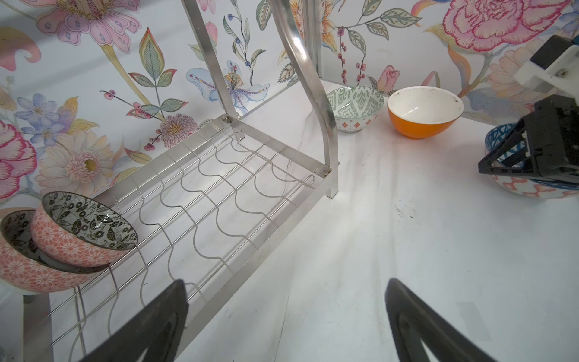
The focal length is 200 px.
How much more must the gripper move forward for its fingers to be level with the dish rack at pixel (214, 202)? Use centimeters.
Around 24.4 centimeters
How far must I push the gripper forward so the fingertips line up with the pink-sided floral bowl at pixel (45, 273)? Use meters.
Around 0.090 meters
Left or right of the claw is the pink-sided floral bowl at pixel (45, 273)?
Left
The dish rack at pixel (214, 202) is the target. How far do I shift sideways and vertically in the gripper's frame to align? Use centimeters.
Left 13.0 centimeters and down 11.6 centimeters
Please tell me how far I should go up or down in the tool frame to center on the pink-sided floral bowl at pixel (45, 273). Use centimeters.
Down 9.9 centimeters
